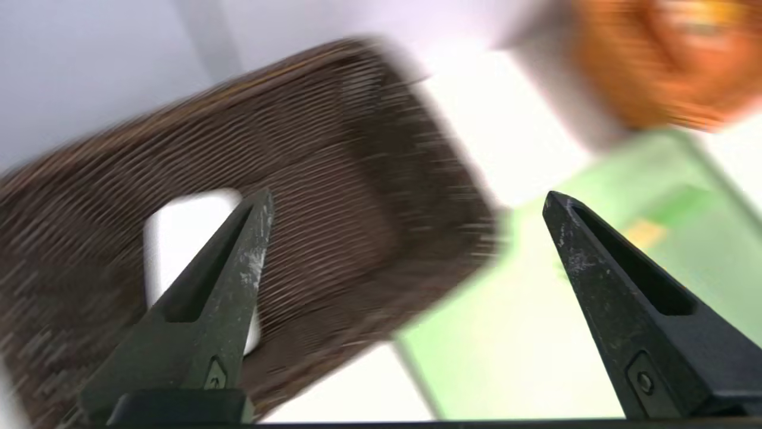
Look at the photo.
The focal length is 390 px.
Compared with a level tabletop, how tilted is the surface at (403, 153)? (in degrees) 75
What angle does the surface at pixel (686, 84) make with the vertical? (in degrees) 85
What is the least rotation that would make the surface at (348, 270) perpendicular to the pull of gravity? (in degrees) 1
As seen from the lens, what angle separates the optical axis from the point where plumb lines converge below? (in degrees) 20
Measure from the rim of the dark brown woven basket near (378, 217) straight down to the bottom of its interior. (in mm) 96
